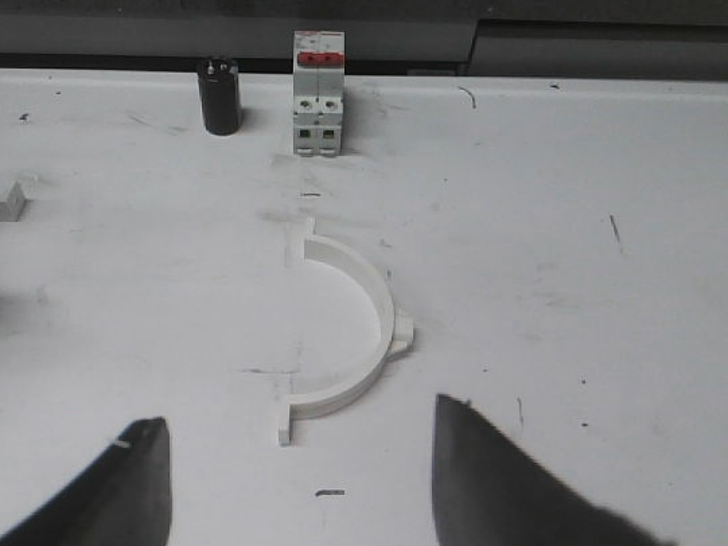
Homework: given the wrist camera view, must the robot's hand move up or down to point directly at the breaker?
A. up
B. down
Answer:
A
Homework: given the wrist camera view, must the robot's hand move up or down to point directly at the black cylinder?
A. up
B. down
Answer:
A
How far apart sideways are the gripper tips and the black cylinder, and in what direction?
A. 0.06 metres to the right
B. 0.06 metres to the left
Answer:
B
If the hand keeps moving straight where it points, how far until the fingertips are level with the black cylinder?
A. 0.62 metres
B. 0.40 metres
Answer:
B
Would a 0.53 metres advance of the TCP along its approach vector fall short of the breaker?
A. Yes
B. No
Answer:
B
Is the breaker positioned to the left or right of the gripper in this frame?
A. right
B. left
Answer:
A
